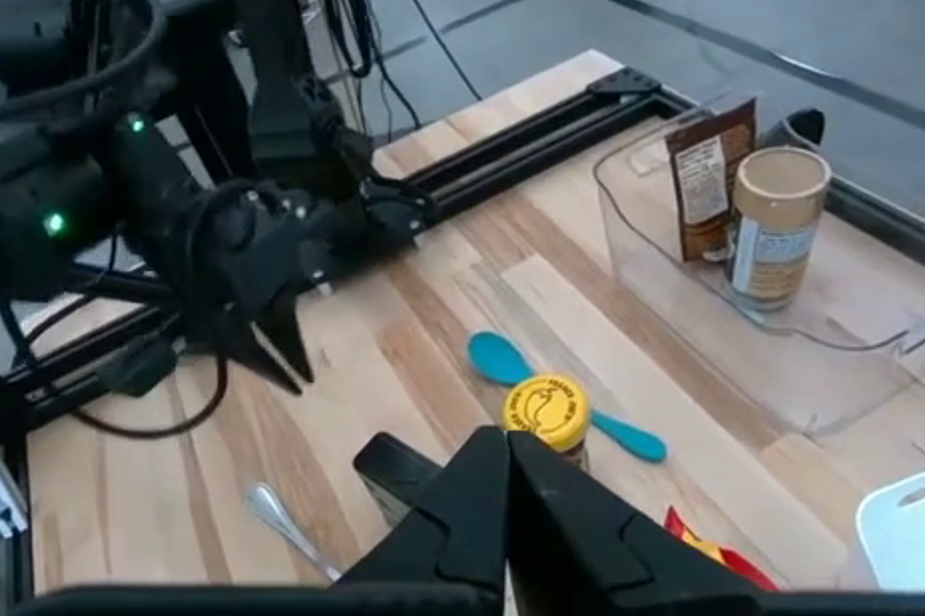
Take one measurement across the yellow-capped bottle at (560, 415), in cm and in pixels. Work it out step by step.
Real span ≈ 4.9 cm
Endpoints: (512, 390), (588, 430)
Span in the image = √((588 − 512)² + (430 − 390)²) = 86 px
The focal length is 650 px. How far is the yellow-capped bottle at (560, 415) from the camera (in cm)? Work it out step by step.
Distance = focal length × real span ÷ span in the image = 650 × 4.9 ÷ 86 = 37.0 cm
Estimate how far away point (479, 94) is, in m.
2.661
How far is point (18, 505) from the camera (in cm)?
53.1
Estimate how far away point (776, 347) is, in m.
0.490
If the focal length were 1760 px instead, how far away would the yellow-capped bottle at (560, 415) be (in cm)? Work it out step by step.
Distance = focal length × real span ÷ span in the image = 1760 × 4.9 ÷ 86 = 100.3 cm
